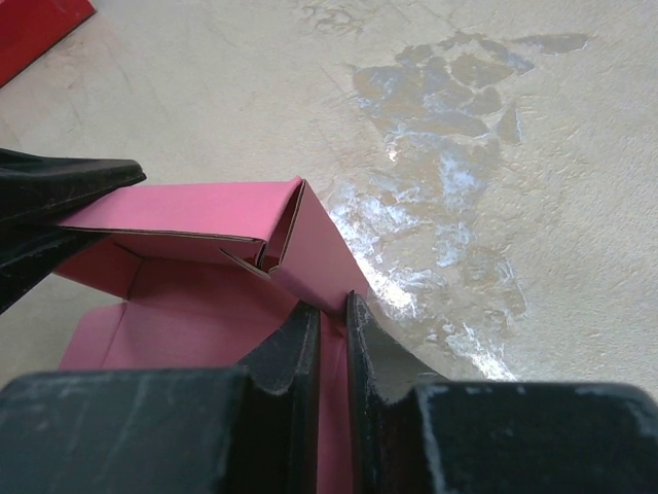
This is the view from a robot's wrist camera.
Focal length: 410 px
Operator: Tell me how far into the scene the surface at (642, 44) sits, measured from the camera.
(A) 5 cm
(B) 35 cm
(C) 10 cm
(D) 18 cm
Robot: D
Operator: Distance of the surface at (505, 116) relative to the surface at (302, 230)?
(A) 13 cm
(B) 9 cm
(C) 19 cm
Robot: A
Operator: Calculate the distance from the surface at (119, 276) to the surface at (494, 224).
(A) 29 cm
(B) 17 cm
Robot: B
Operator: For the log: distance between the surface at (424, 225) and the surface at (342, 341)?
(A) 11 cm
(B) 6 cm
Robot: B
Operator: Which of the surface at (505, 116) or the surface at (342, 341) is the shorter distance from the camera?
(A) the surface at (342, 341)
(B) the surface at (505, 116)
Robot: A
